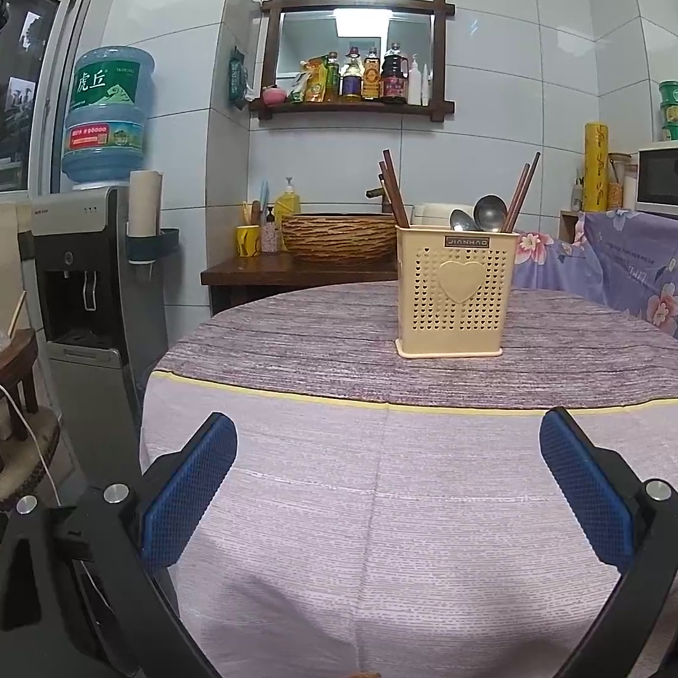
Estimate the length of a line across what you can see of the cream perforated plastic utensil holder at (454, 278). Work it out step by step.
Actual span ~ 13.5 cm
Opposite edges: (398, 293), (509, 293)
Apparent span = 509 - 398 = 111 px
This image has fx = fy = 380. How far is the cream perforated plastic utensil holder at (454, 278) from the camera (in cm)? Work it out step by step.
Distance = focal length * actual span / apparent span = 380 * 13.5 / 111 = 46.2 cm
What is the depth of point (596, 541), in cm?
6.5
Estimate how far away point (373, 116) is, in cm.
132.1
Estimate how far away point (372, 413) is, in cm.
33.2
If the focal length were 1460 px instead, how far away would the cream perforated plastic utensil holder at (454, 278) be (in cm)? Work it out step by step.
Distance = focal length * actual span / apparent span = 1460 * 13.5 / 111 = 177.6 cm
